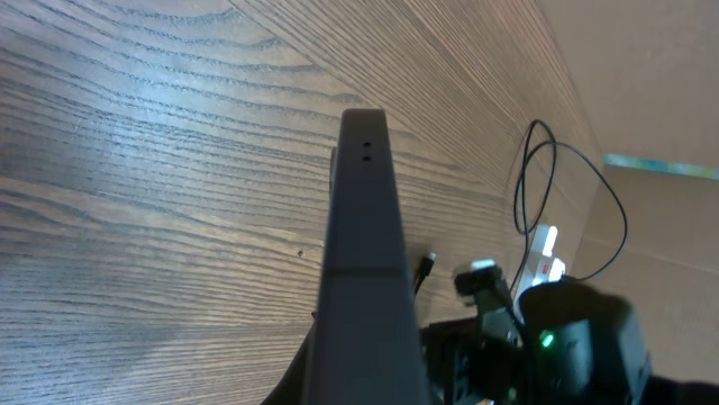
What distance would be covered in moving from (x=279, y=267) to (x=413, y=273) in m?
0.188

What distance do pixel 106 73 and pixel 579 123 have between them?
81.7cm

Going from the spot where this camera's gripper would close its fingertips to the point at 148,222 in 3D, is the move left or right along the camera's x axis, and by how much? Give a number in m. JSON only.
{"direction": "left", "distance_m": 0.117}

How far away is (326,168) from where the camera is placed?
0.938 ft

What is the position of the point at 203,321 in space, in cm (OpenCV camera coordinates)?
(-10.4, 7.8, 24.1)

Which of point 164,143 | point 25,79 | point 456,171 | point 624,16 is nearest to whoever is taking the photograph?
point 25,79

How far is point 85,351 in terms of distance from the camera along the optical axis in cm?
19.5

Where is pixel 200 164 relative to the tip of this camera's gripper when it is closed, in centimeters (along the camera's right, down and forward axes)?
(-9.4, -5.6, 12.0)

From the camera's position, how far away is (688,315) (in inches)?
32.76

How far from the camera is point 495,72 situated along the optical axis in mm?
448

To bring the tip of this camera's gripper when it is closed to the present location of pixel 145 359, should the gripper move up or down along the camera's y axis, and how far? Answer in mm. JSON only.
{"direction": "down", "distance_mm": 61}

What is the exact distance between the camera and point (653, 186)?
36.55 inches

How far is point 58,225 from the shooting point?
17.4cm

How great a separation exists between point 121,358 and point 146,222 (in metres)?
0.082

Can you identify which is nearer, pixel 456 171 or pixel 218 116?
pixel 218 116

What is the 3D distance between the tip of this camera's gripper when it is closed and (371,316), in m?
0.038

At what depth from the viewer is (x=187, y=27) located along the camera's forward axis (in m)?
0.194

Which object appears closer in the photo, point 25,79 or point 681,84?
point 25,79

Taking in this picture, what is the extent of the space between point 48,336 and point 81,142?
0.100 meters

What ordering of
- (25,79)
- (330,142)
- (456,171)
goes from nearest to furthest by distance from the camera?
1. (25,79)
2. (330,142)
3. (456,171)

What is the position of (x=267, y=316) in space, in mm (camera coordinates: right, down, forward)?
(-71, 86, 278)

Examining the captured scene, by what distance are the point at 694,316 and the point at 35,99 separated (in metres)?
1.165

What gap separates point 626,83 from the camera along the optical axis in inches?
24.24

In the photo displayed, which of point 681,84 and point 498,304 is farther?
point 681,84

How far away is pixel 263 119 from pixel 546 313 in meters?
0.238

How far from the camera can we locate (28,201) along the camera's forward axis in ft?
0.539

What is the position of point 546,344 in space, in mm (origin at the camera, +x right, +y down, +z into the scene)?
(128, 97, 249)
